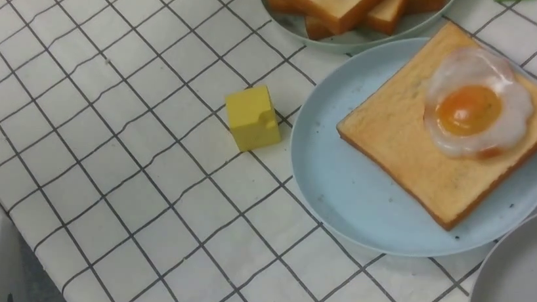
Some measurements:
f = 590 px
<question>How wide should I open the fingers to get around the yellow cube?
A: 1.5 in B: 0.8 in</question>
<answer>A: 1.5 in</answer>
